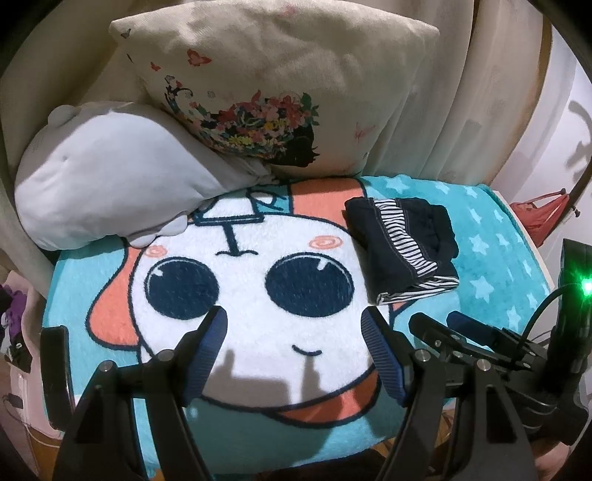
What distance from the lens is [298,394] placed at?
0.653 ft

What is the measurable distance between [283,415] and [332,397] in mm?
55

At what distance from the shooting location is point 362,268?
11.70 inches

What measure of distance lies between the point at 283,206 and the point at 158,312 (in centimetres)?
23.3

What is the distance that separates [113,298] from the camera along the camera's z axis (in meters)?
0.229

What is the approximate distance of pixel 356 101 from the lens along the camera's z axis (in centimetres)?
22.7

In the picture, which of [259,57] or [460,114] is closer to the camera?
[259,57]

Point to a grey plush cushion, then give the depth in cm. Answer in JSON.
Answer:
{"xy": [111, 185], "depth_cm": 20.1}

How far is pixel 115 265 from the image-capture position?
25.8 centimetres

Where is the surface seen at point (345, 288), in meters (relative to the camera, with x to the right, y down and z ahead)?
(0.063, 0.051, 0.277)

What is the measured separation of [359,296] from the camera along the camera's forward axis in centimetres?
27.1

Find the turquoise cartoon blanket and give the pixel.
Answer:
(500,259)

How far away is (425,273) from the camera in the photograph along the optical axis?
0.242 meters

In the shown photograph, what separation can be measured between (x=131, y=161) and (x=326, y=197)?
294 millimetres

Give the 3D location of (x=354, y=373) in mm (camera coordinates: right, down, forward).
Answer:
(65, 136, 214)

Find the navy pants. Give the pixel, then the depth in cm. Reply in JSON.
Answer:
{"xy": [402, 248], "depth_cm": 27.3}

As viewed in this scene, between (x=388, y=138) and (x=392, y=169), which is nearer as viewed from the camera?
(x=388, y=138)

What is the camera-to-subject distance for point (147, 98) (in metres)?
0.210

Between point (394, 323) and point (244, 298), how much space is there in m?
0.185

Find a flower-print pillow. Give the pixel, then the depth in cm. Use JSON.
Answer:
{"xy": [274, 93], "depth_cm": 20.2}

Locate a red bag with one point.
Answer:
(544, 218)

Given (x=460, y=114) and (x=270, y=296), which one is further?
(x=460, y=114)
